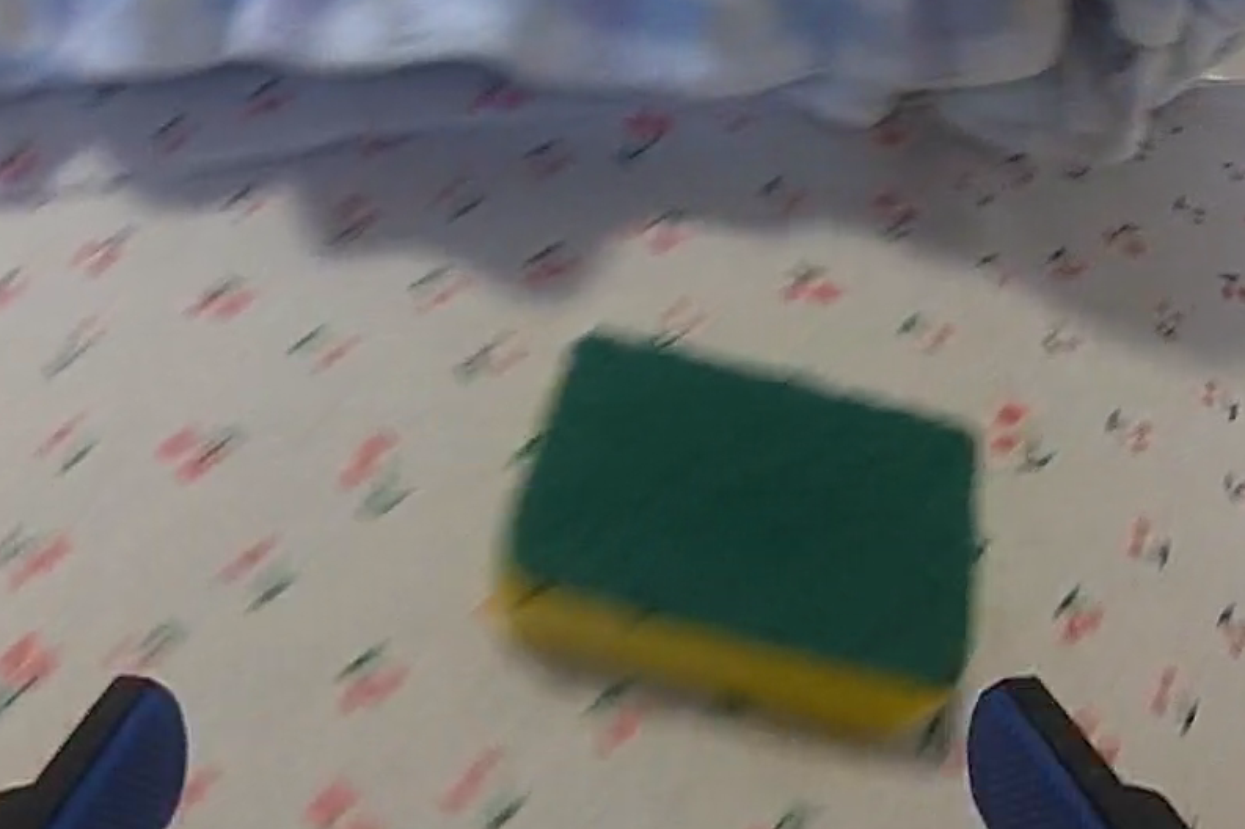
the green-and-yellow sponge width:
8.4 cm.
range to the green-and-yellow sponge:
16.9 cm.
